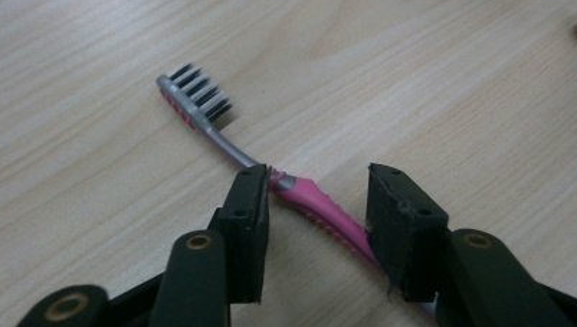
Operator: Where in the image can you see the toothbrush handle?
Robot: (312, 200)
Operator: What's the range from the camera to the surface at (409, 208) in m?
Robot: ~0.071 m
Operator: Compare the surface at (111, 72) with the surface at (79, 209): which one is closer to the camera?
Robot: the surface at (79, 209)
